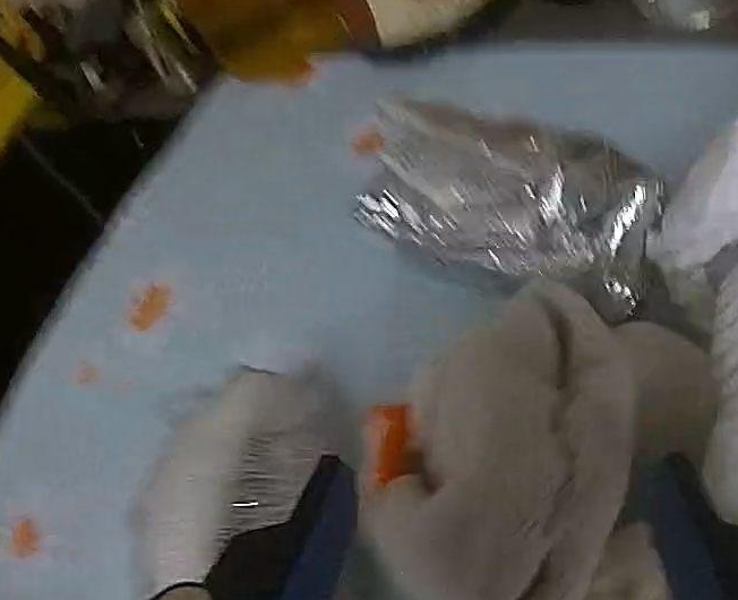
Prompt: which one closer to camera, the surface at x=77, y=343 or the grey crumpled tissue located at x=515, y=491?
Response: The grey crumpled tissue located at x=515, y=491.

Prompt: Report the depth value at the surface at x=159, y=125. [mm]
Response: 486 mm.

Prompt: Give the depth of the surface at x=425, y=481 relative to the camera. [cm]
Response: 15.4 cm.

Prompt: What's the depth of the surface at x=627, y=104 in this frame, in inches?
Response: 9.7 in.

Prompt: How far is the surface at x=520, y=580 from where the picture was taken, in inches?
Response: 5.0 in.

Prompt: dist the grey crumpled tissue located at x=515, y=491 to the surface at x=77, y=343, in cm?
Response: 29.8 cm.

